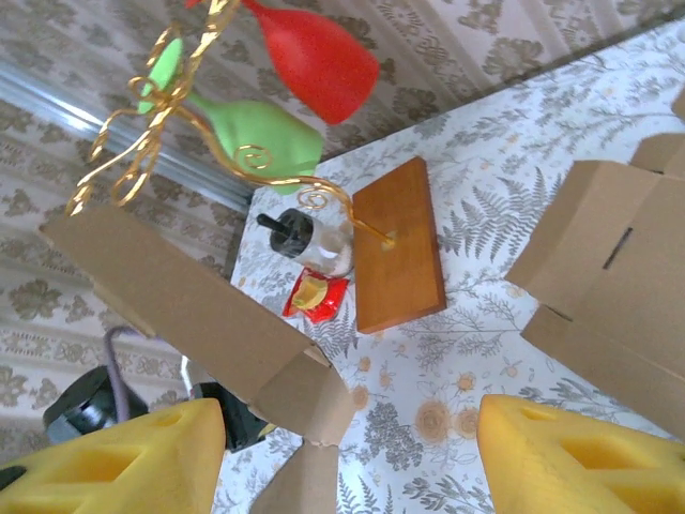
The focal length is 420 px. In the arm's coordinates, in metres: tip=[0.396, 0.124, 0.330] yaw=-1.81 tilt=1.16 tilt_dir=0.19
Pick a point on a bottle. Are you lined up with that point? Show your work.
Bottle: pixel (305, 240)
Where the gripper would land if lowered straight down: (666, 473)
Offset right in the picture ≈ -0.275 m
Offset up in the picture ≈ 0.279 m
Picture right, in the arm's axes = (cos(yaw), sin(yaw)) = (cos(-1.81), sin(-1.81)) = (-0.237, -0.972)
Picture up, in the arm's axes = (-sin(yaw), cos(yaw)) = (0.972, -0.237)
Move = offset right × picture right + offset up × picture up = -0.275 × (-0.237, -0.972) + 0.279 × (0.972, -0.237) = (0.336, 0.201) m
Target = tip + move = (0.396, 0.124) + (0.336, 0.201) = (0.732, 0.325) m
Length of the move = √(0.336² + 0.201²) = 0.392 m
Lined up (within 0.02 m)? 0.392 ≥ 0.02, so no
